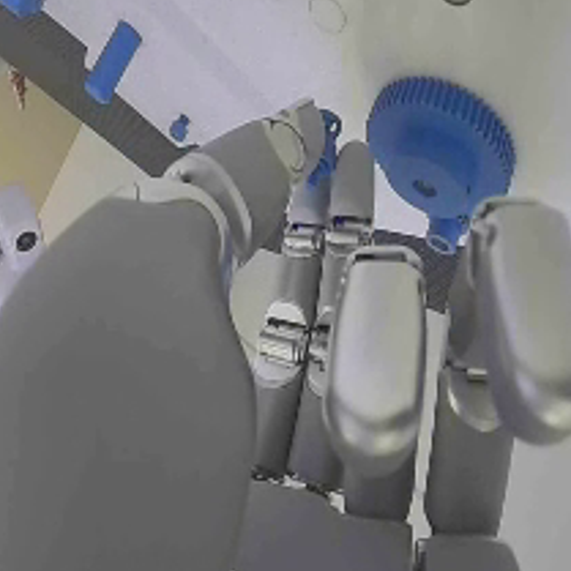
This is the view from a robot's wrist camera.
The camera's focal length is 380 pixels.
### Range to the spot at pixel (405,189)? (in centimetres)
14.6 centimeters

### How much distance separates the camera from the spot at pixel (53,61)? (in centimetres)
35.2 centimeters

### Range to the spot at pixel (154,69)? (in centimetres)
20.1 centimeters

